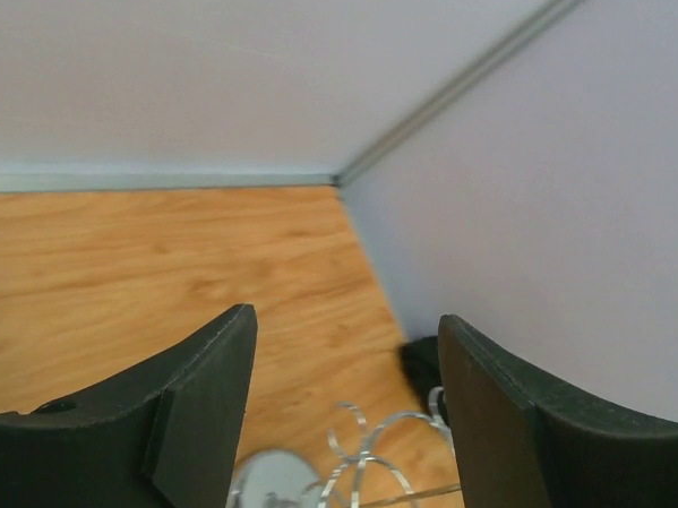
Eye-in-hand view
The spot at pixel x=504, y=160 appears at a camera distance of 31.8 in.
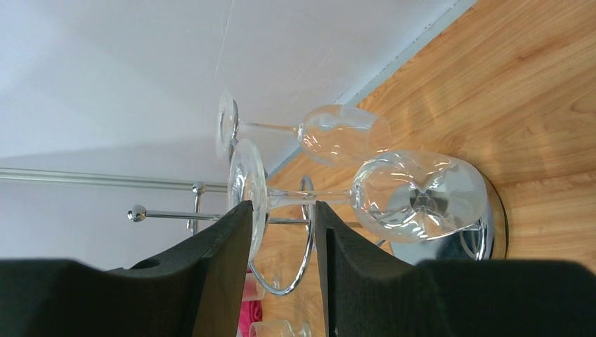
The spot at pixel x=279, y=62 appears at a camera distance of 18.2 in.
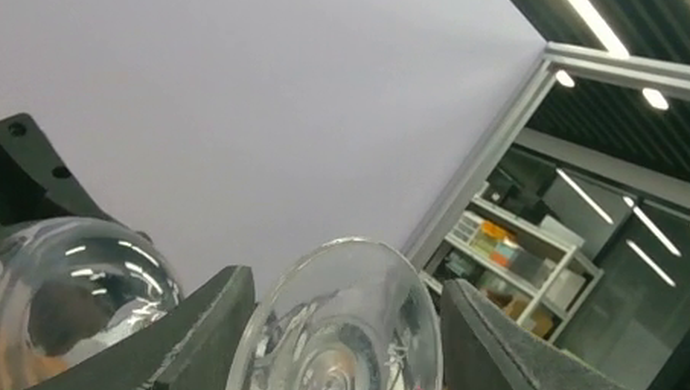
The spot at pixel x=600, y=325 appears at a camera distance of 174.8 in.
